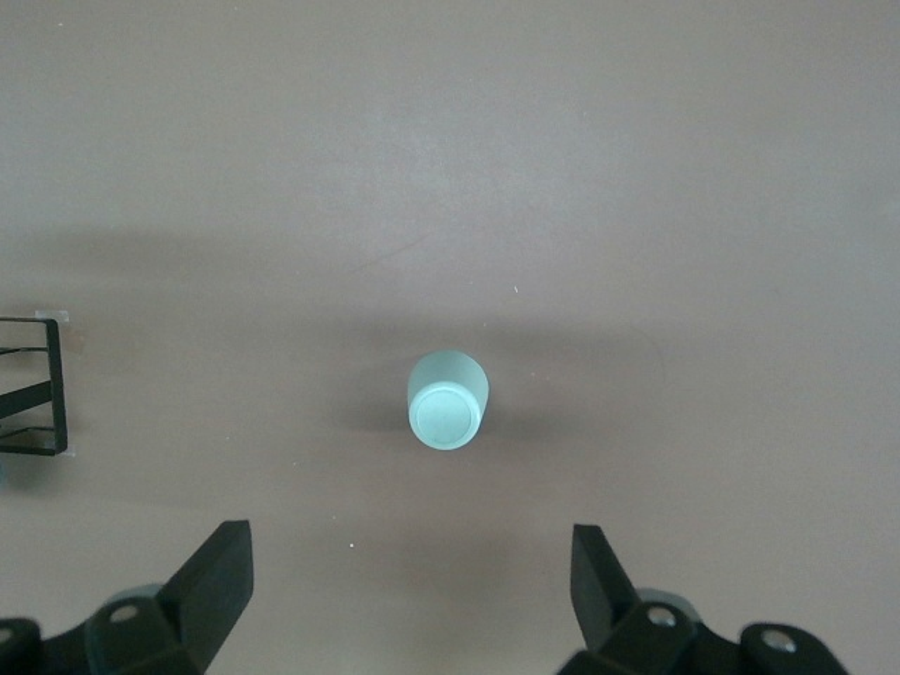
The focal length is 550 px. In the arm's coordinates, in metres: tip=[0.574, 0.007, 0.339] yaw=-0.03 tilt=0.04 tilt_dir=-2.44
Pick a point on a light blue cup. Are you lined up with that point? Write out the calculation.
Light blue cup: at (447, 387)
Spot straight below the gripper: (448, 353)
Offset right in the picture ≈ 0.001 m
Offset up in the picture ≈ -0.015 m
Picture right, in the arm's axes = (cos(yaw), sin(yaw)) = (cos(-0.03), sin(-0.03)) = (1.000, -0.030)
Picture up, in the arm's axes = (-sin(yaw), cos(yaw)) = (0.030, 1.000)
Move = offset right × picture right + offset up × picture up = 0.001 × (1.000, -0.030) + (-0.015) × (0.030, 1.000) = (0.001, -0.015) m
New position = tip + move = (0.574, 0.007) + (0.001, -0.015) = (0.575, -0.008) m
Length of the move = √(0.001² + (-0.015)²) = 0.015 m
Lined up (within 0.02 m)? 0.015 < 0.02, so yes
